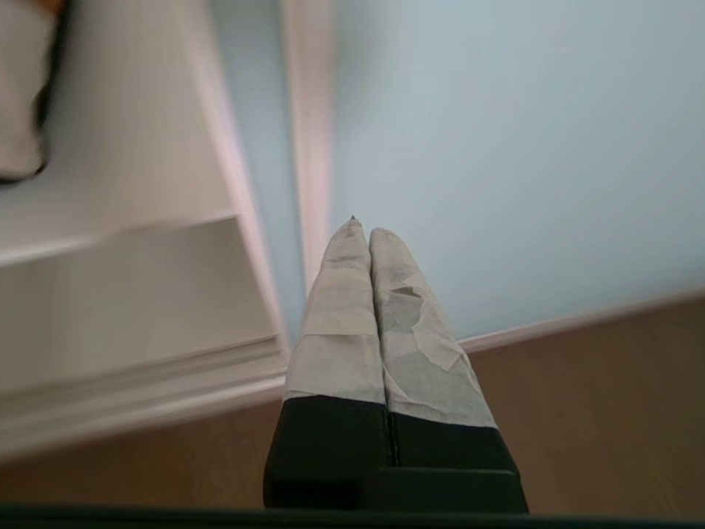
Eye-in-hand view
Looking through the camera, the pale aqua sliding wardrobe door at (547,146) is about 42.0 centimetres away.
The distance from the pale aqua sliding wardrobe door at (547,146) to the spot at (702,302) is 99.8 centimetres.
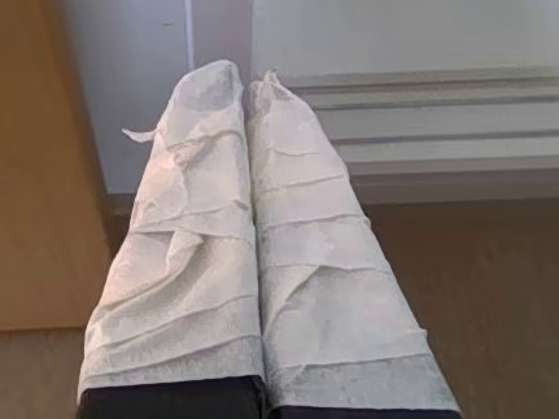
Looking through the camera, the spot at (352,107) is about 88.7 centimetres away.
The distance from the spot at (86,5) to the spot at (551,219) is 56.9 centimetres.
